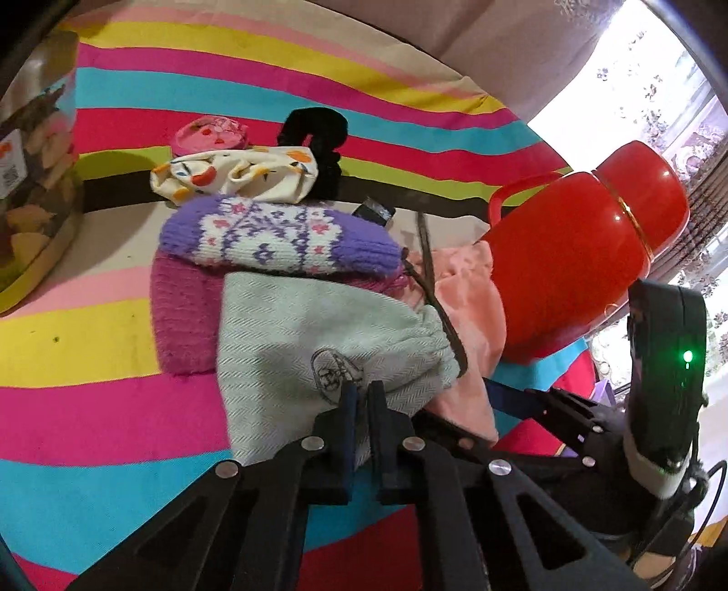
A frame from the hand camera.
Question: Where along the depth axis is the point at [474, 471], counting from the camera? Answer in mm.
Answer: 67

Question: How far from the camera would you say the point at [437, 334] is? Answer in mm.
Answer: 150

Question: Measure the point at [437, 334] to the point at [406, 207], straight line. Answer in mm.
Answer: 184

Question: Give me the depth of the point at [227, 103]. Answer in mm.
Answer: 228

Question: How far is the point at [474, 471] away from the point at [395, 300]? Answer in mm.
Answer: 99

